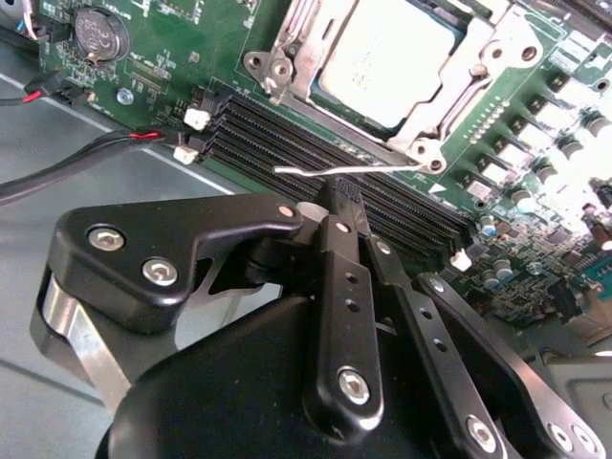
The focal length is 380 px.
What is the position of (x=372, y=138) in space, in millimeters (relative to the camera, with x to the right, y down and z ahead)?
(30, -40, 167)

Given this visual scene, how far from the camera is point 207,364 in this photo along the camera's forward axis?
63mm

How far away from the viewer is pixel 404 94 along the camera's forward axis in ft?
0.499

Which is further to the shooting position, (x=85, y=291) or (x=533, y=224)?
(x=533, y=224)

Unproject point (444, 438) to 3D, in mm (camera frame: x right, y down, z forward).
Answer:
(24, 36, 64)

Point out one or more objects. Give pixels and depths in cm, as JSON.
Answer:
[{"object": "cpu cover", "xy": [458, 72], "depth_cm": 14.5}, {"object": "thin silvery locking lever", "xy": [306, 172], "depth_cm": 18.7}, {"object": "green circuit board", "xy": [183, 39], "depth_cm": 16.3}]

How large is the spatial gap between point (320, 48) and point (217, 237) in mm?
95

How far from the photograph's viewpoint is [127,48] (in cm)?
16.9

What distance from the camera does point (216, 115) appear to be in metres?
0.167

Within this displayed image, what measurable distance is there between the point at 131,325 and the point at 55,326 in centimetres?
1.8

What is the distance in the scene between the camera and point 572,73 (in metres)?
0.144

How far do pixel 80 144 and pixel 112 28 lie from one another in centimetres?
5.5

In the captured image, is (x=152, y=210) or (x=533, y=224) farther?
(x=533, y=224)

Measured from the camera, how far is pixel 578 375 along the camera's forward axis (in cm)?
16.8

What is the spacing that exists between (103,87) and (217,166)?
6.6 centimetres

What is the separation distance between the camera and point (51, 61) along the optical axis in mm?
180

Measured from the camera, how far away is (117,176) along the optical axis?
0.173 m

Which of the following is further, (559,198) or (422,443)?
(559,198)
